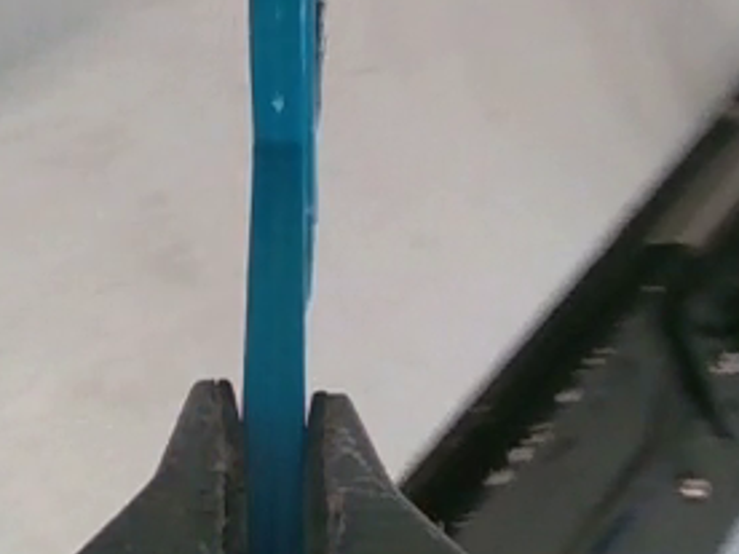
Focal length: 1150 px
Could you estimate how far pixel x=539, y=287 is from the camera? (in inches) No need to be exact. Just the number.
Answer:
17
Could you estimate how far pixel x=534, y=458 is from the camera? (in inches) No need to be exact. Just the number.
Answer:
16
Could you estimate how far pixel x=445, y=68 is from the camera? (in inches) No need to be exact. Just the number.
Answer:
15
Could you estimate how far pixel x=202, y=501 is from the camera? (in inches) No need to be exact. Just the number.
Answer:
4
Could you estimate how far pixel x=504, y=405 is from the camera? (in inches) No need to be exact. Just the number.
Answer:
16
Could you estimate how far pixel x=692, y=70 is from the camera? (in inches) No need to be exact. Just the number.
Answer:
19
